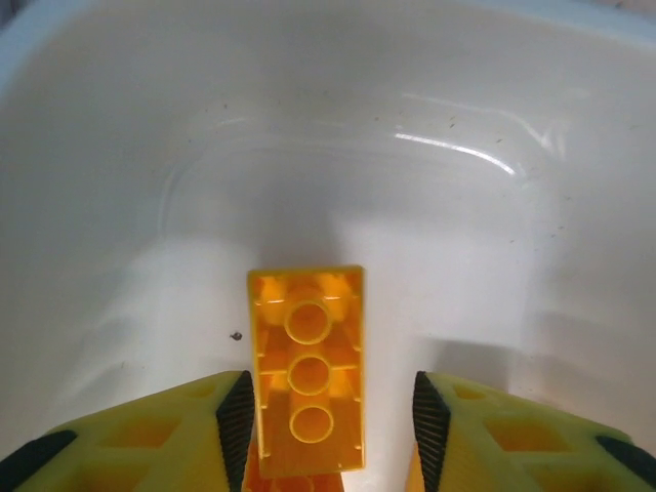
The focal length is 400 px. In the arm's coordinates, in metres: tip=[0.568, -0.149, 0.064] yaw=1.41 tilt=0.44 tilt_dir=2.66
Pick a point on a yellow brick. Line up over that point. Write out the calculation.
Yellow brick: at (308, 369)
Going straight down, the gripper lands at: (324, 366)
Offset right in the picture ≈ -0.005 m
Offset up in the picture ≈ -0.001 m
Picture right, in the arm's axes = (cos(yaw), sin(yaw)) = (cos(1.41), sin(1.41)) = (0.160, 0.987)
Picture up, in the arm's axes = (-sin(yaw), cos(yaw)) = (-0.987, 0.160)
Move = offset right × picture right + offset up × picture up = -0.005 × (0.160, 0.987) + (-0.001) × (-0.987, 0.160) = (0.000, -0.005) m
Goal = tip + move = (0.568, -0.149) + (0.000, -0.005) = (0.568, -0.154) m
Distance to move = √(0.000² + (-0.005)²) = 0.005 m
Lined up to begin with (within 0.02 m)? 0.005 < 0.02, so yes
